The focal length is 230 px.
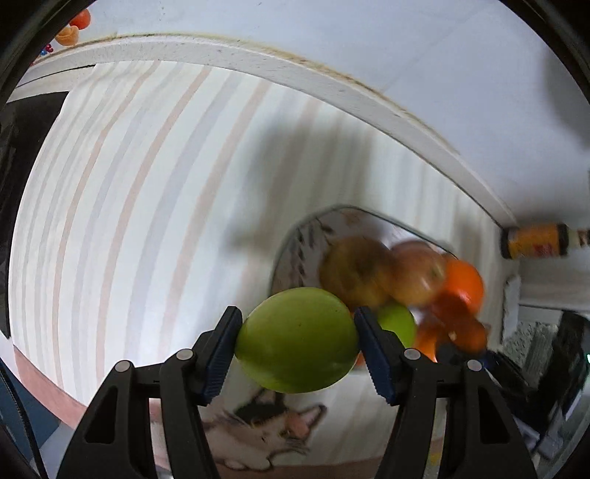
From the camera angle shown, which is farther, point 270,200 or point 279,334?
point 270,200

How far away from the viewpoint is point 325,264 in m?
0.178

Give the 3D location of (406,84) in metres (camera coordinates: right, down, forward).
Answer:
(0.120, -0.181, 0.176)

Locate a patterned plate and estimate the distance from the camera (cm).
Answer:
[295, 251], 19.8 cm

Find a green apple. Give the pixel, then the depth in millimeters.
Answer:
[297, 338], 84 millimeters

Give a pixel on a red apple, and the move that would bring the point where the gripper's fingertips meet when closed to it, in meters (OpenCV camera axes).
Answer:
[416,272], offset (0.111, -0.014, 0.056)

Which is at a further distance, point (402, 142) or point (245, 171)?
point (402, 142)

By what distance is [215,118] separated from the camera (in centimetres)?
20.1

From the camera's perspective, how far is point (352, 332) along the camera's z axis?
0.304 feet

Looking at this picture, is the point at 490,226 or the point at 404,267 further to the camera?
the point at 490,226

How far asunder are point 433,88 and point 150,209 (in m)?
0.319

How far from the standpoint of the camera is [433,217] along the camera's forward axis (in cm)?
27.3

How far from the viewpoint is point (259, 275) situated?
0.689ft

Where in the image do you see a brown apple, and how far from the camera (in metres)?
(353, 272), 0.166 metres

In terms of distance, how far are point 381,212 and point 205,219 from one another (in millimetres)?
191

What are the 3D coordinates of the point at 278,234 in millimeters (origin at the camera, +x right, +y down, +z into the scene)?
(-17, -15, 216)

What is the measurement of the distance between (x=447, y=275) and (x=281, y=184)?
0.191 metres

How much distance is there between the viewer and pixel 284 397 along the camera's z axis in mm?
211

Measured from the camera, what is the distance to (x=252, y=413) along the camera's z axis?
0.658 ft

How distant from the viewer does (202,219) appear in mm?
198

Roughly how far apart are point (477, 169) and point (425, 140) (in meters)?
0.112
